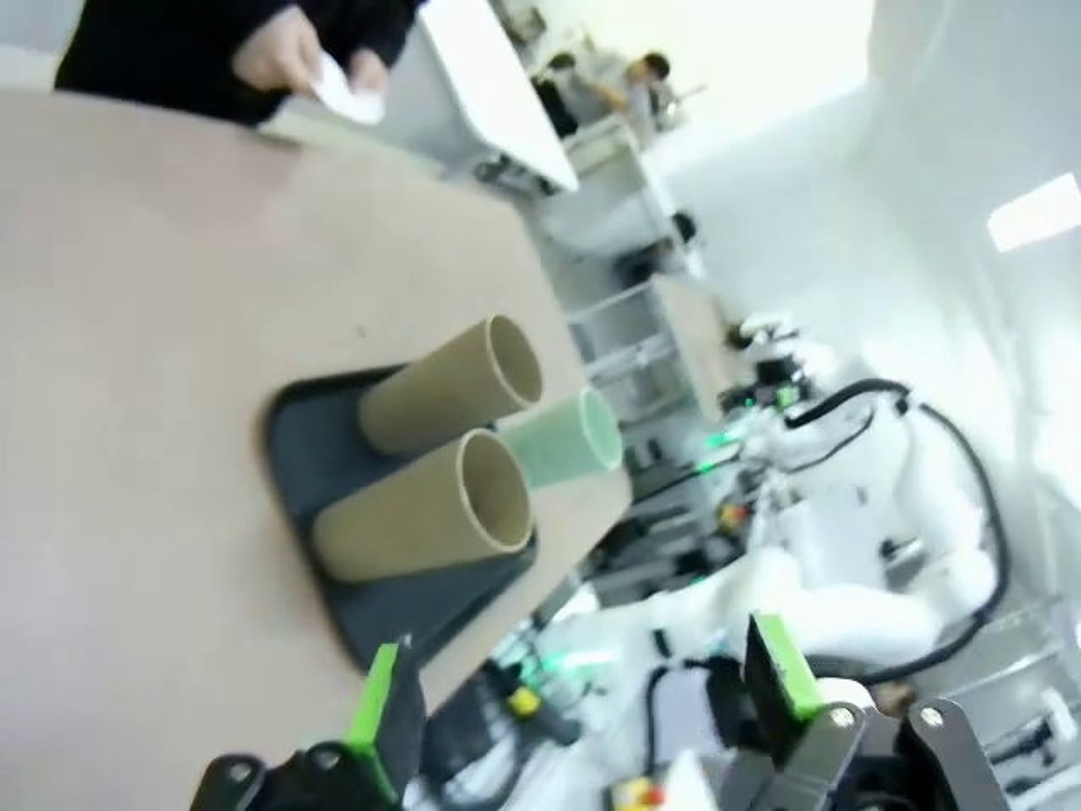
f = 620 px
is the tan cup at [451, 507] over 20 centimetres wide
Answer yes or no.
no
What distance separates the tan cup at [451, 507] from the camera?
387 millimetres
